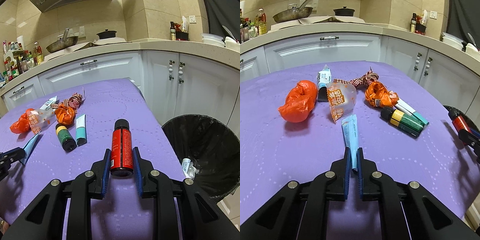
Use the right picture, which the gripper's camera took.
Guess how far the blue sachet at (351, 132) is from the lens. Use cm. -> 14.7 cm
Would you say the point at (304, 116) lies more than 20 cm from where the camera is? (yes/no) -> No
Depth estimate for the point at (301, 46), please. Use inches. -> 21.6 in
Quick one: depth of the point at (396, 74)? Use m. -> 0.358 m
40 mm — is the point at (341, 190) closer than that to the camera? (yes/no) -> No
